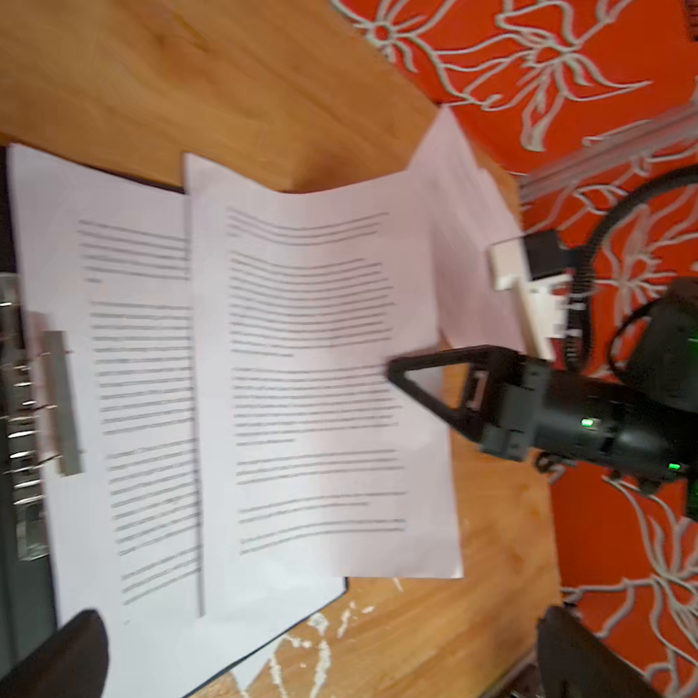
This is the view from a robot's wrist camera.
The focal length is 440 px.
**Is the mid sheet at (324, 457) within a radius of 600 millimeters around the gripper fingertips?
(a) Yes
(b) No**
(a) Yes

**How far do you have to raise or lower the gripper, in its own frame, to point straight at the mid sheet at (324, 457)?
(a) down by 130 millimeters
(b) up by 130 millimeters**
(a) down by 130 millimeters

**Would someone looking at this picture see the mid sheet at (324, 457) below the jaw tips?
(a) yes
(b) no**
(b) no

